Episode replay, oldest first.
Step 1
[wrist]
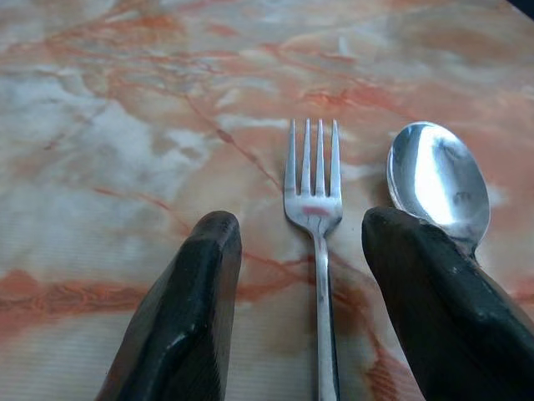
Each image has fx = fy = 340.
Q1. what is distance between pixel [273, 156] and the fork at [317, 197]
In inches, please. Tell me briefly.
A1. Close to 1.3 inches.

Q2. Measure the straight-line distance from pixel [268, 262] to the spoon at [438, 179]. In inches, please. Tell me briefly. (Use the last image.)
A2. Just about 3.0 inches.

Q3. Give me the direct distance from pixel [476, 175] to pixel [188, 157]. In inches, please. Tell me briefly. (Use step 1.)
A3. Roughly 4.8 inches in a straight line.

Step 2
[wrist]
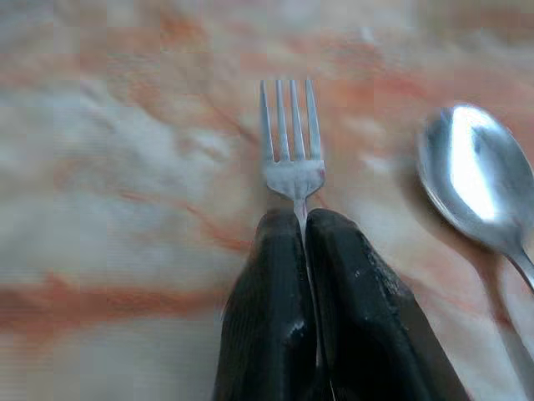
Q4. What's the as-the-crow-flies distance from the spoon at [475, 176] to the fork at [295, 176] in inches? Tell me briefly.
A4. Somewhere around 2.6 inches.

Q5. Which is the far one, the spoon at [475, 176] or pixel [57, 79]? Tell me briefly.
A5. Pixel [57, 79], I'd say.

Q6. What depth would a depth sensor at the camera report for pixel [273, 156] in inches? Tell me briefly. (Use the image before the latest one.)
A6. Close to 6.4 inches.

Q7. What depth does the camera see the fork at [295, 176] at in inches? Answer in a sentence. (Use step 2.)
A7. The depth is 5.4 inches.

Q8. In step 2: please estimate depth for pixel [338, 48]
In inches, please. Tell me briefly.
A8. 8.2 inches from the camera.

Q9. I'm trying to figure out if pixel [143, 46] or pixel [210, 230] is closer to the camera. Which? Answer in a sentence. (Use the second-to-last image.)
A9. The closer one is pixel [210, 230].

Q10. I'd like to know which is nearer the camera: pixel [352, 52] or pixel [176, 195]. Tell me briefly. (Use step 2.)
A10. Going with pixel [176, 195].

